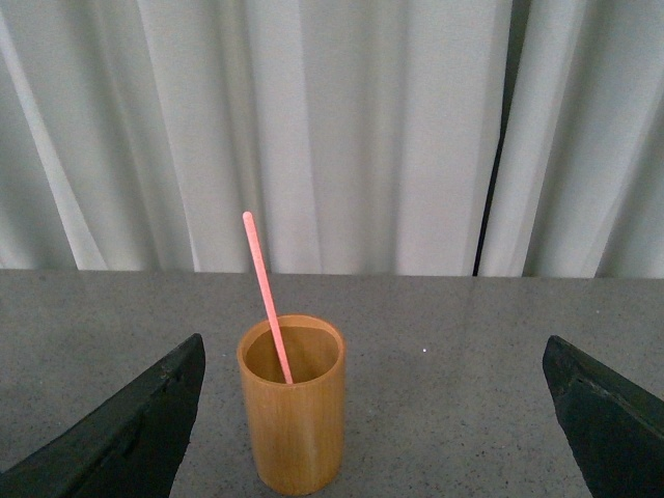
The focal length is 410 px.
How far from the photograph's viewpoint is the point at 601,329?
0.52 meters

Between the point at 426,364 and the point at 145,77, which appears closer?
the point at 426,364

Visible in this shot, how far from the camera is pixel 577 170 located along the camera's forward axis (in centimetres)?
55.8

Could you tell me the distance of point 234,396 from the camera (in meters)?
0.43

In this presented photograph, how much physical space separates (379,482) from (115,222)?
0.51m

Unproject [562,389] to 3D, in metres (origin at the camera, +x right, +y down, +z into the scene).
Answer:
(0.052, 0.031, 0.092)

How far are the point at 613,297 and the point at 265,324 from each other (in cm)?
50.8

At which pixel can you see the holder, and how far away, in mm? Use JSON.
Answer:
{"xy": [293, 414], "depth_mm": 287}

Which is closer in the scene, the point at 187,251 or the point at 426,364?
the point at 426,364

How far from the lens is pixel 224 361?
47.7 cm

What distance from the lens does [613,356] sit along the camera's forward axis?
47.7 cm

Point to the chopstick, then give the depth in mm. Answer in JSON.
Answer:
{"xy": [266, 291], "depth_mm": 329}

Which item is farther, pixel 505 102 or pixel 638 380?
pixel 505 102

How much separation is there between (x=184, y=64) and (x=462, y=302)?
0.47 meters

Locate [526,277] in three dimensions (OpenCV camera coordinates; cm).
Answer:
(29.1, 3.5, 61.8)

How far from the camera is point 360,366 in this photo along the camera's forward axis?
468 mm

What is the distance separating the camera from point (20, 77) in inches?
19.16

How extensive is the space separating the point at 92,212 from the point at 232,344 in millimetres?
300

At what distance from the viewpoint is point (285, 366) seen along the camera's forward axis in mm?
332
